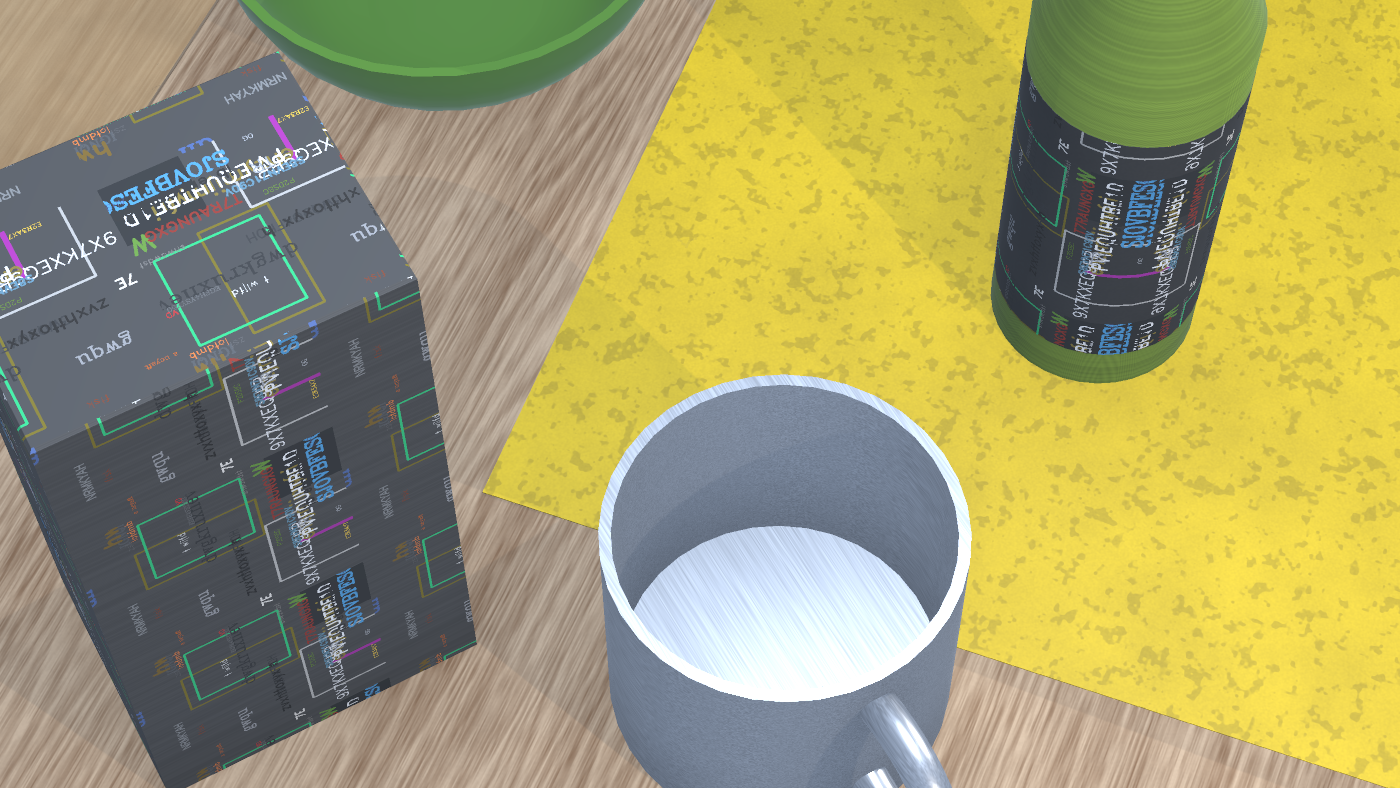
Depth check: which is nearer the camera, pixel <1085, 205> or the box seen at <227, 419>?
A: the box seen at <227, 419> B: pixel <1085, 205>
A
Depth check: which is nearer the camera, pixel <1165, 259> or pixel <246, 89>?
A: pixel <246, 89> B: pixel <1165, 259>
A
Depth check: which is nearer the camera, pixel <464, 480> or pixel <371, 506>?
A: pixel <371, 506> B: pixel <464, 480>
A
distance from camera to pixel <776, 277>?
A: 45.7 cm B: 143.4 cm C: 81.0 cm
C
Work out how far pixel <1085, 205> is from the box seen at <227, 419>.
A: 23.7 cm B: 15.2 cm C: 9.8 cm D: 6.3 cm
A
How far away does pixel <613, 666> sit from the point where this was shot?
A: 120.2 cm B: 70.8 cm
B
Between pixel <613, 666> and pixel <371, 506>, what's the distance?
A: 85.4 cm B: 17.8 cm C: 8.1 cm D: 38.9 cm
C
